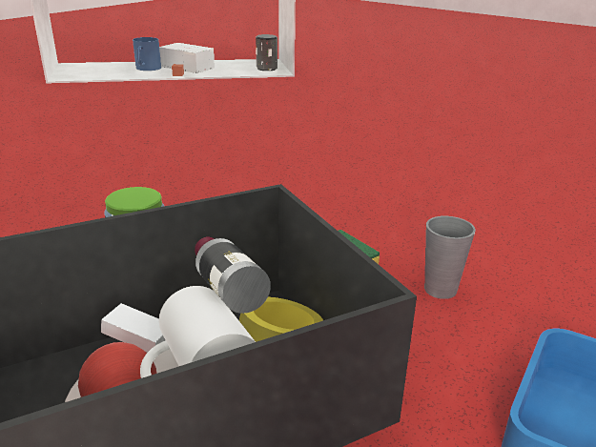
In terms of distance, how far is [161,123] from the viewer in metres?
1.56

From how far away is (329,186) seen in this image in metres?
1.22

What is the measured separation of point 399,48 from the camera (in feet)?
8.25

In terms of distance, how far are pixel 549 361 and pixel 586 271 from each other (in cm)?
28.2

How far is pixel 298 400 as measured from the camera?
55.6 cm

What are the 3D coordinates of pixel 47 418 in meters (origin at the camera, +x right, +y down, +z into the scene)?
(-0.182, 0.142, 0.434)

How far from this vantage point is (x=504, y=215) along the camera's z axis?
1.11m

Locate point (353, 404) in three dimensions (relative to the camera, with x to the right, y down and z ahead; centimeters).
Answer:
(5.7, 18.5, 59.8)

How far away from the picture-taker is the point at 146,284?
767 mm

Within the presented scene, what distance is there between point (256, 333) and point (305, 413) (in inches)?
5.40

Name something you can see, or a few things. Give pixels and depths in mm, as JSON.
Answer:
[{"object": "block", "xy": [133, 327], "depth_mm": 651}, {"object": "cup", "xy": [446, 254], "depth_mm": 824}, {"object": "bottle", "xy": [232, 274], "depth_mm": 595}]

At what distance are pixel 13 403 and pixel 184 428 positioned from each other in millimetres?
279

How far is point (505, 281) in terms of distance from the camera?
911mm

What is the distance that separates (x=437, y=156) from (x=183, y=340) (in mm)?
979

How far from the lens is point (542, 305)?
85.5 cm
